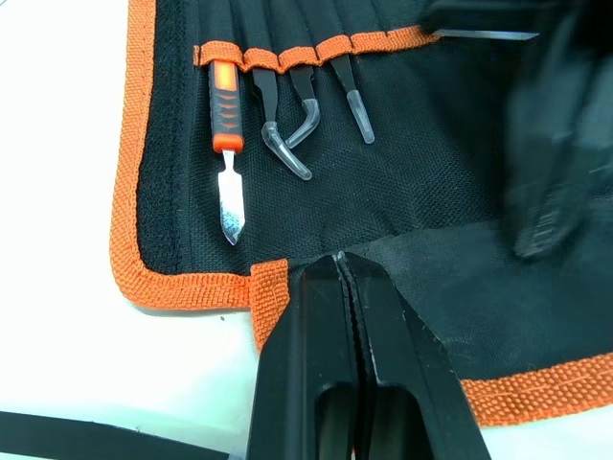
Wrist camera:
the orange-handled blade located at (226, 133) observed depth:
0.11 m
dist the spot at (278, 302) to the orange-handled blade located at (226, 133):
0.05 m
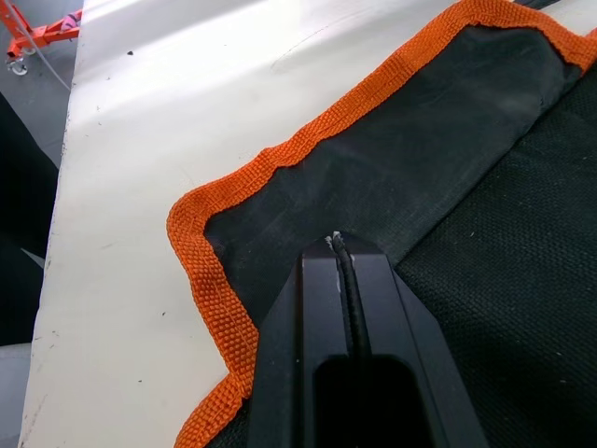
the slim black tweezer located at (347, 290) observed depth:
0.07 m
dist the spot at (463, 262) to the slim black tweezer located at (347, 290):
0.04 m
